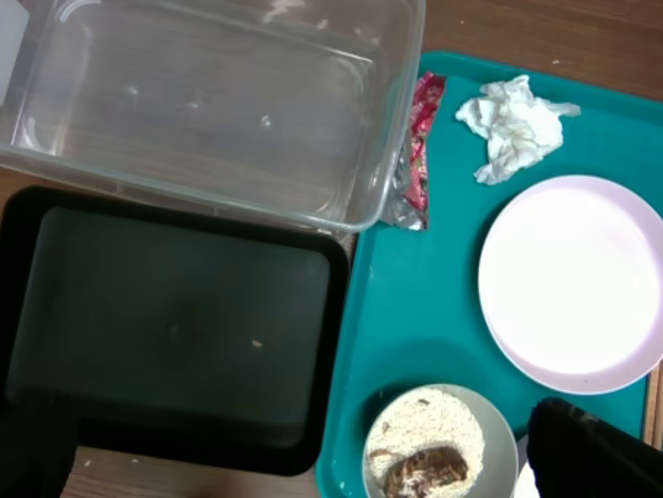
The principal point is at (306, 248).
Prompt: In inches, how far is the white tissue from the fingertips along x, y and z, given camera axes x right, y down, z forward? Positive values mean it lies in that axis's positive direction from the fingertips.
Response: (7.0, -5.7, 12.1)

